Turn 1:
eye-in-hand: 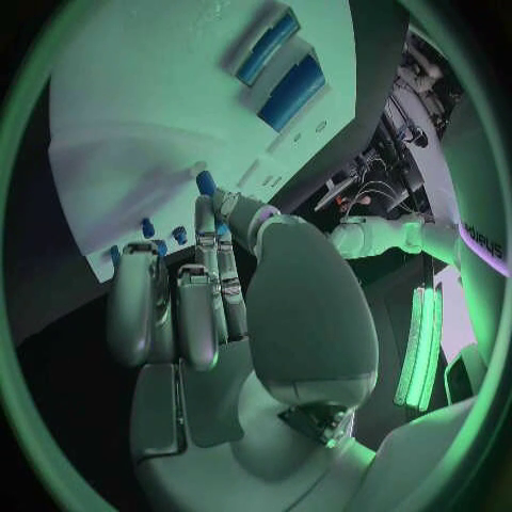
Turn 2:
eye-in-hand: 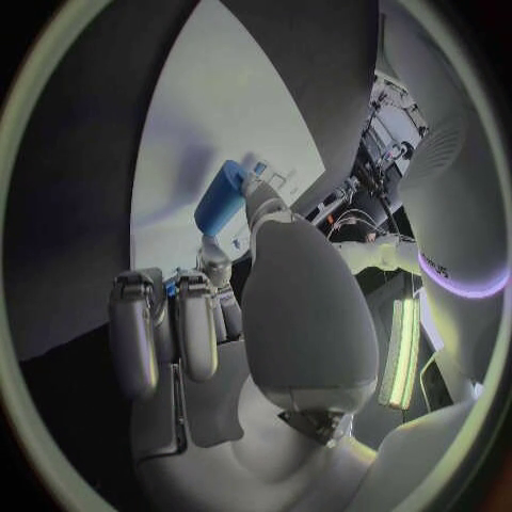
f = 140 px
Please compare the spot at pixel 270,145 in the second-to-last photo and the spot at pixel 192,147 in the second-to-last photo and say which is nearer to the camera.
The spot at pixel 192,147 in the second-to-last photo is closest.
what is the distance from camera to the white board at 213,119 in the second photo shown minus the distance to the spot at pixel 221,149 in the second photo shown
-2.9cm, approximately.
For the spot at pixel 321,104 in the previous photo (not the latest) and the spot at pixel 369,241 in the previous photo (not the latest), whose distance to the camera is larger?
the spot at pixel 369,241 in the previous photo (not the latest)
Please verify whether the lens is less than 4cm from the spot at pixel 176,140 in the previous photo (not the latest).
no
